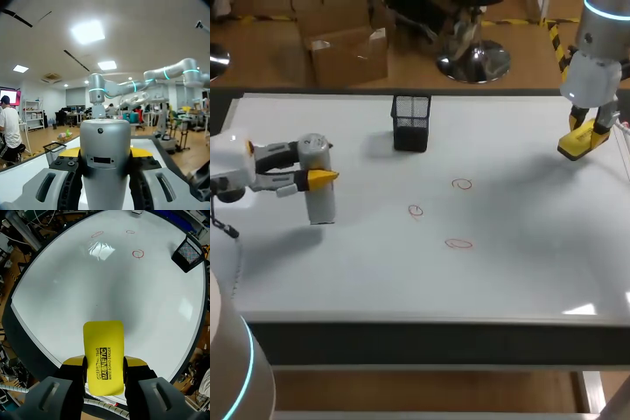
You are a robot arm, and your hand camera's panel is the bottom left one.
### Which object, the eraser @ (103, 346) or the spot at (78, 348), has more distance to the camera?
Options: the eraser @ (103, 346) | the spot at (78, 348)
the spot at (78, 348)

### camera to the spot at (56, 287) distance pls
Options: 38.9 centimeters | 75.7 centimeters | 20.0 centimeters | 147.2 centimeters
20.0 centimeters

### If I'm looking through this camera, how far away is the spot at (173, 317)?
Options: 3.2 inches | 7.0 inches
7.0 inches

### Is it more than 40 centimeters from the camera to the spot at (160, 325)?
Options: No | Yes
No

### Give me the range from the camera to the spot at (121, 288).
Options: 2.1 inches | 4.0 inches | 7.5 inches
7.5 inches

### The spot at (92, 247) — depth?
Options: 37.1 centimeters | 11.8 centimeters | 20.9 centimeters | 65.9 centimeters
20.9 centimeters

